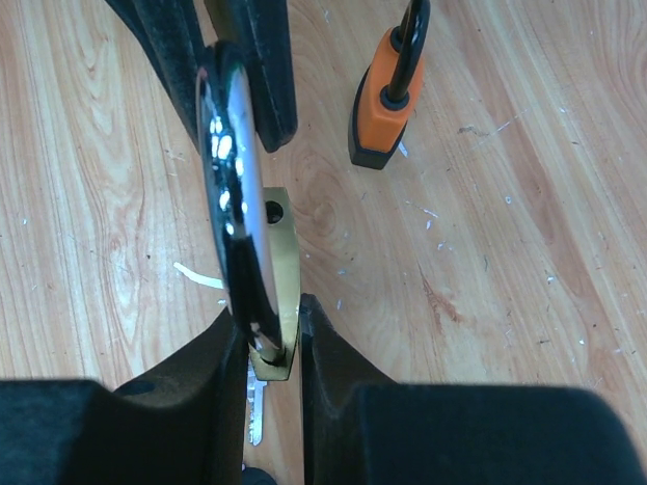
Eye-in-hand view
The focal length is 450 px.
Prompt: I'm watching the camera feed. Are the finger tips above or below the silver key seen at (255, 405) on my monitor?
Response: The finger tips appear above the silver key seen at (255, 405) in the image.

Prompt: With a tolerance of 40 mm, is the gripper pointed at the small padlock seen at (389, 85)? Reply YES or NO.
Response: NO.

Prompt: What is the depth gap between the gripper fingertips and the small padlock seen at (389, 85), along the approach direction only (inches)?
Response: Looks like 2.6 in.

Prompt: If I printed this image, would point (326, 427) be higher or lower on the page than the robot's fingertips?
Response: In the image, point (326, 427) appears lower than the robot's fingertips.

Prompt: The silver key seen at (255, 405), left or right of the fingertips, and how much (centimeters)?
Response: 1.0 cm to the left, approximately.

